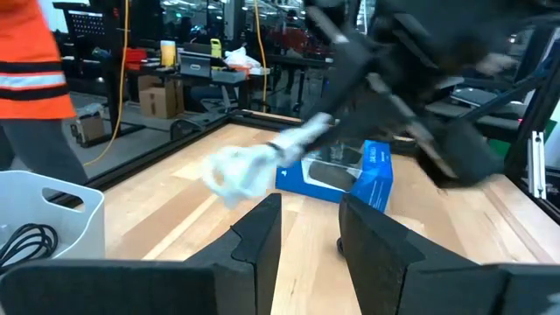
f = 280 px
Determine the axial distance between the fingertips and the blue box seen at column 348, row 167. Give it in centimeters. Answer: Approximately 32.2cm.
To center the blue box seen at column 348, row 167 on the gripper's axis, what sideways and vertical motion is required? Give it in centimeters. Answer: Move 9.3cm to the right and 10.9cm down.
